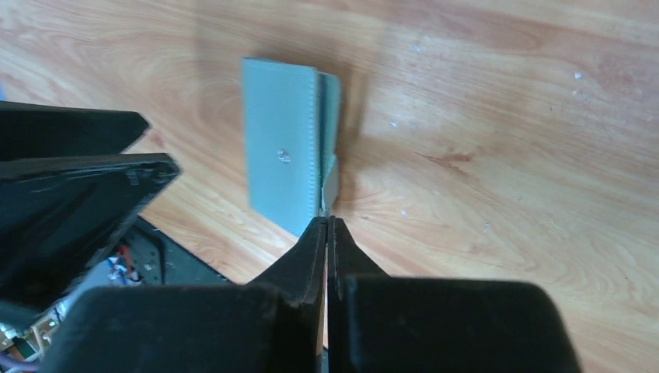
I'd like the distance from the camera to the spot at pixel (242, 43). Use centimetres. No need to be exact. 22
Now find how far the spot at pixel (242, 43) is from the spot at pixel (475, 318). Use centimetres. No need to be exact. 22
How far back from the lens is the spot at pixel (285, 95) in centimetres? No need to be exact. 18
Pick the farther one: the spot at pixel (110, 47) or the spot at pixel (475, 318). spot at pixel (110, 47)
